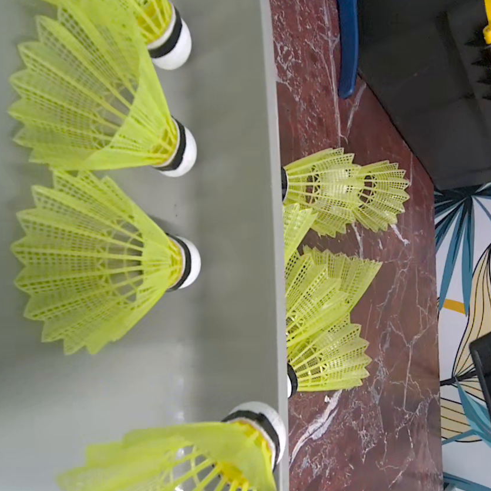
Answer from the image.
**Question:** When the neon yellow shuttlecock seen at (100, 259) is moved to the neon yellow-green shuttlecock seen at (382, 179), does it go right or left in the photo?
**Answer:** right

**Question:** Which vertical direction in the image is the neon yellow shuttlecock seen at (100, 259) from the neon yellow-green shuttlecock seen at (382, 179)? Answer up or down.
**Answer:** down

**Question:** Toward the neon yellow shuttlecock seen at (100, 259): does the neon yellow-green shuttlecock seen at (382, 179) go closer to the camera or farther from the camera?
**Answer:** closer

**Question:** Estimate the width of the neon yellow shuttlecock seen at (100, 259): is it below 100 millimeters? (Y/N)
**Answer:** Y

